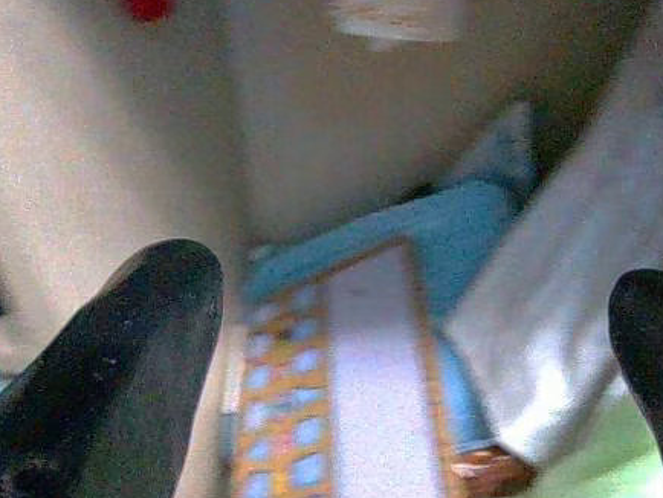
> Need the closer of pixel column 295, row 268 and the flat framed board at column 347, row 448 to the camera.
the flat framed board at column 347, row 448
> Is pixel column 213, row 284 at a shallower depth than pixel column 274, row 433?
yep
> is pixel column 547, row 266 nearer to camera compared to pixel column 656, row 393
nope
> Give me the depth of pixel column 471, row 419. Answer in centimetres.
52.8 cm
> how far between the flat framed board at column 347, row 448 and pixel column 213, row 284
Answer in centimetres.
50.0 cm
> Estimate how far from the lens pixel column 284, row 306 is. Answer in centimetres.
73.0 cm
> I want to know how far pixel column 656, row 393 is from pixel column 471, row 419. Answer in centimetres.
46.6 cm
